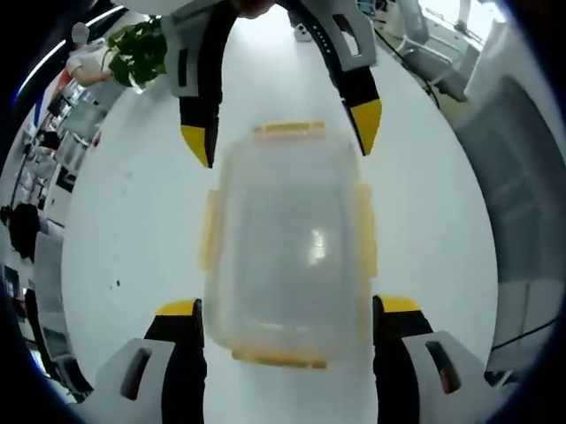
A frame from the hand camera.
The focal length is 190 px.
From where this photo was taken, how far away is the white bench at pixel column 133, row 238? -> 219 millimeters.
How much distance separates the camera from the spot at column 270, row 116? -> 247 millimeters.
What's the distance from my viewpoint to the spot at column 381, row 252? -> 168 millimeters.
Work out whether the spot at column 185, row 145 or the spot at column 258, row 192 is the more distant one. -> The spot at column 185, row 145.
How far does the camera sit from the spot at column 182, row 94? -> 91 millimeters.
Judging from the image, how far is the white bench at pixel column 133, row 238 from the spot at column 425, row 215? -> 405 millimeters.
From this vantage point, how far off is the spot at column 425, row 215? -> 171 millimeters.
